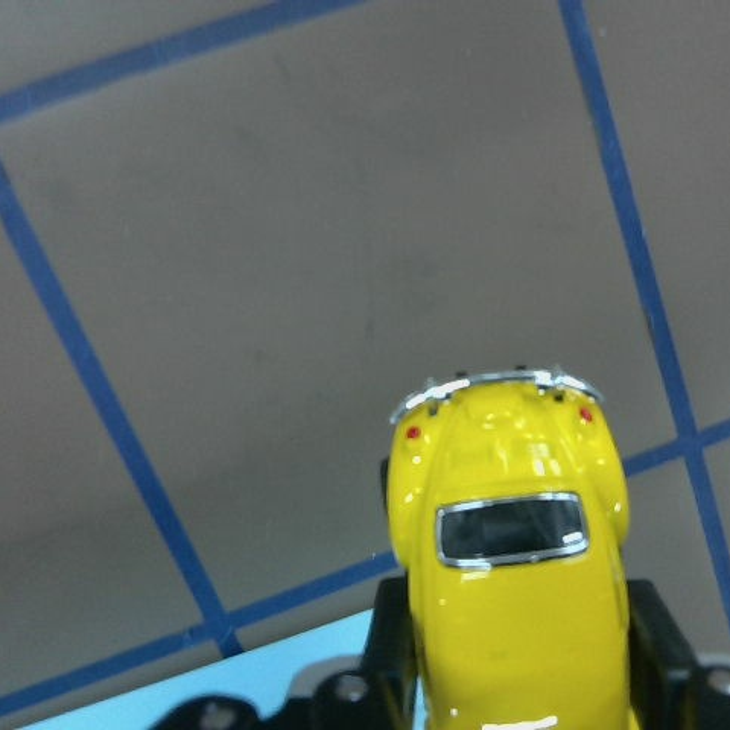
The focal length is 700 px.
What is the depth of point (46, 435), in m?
0.29
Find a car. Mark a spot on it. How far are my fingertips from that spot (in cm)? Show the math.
Where the fingertips would meet: at (517, 624), depth ≈ 16.0 cm
Car: at (510, 510), depth ≈ 12.5 cm
Forward = object depth − fingertip depth = 12.5 − 16.0 = -3.5 cm
Right of the fingertips ≈ -0.4 cm
Down from the fingertips ≈ -3.3 cm
Total distance = √(forward² + right² + down²) = √((-3.5)² + (-0.4)² + (-3.3)²) = 4.8 cm
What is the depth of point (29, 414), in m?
0.29
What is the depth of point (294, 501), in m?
0.32
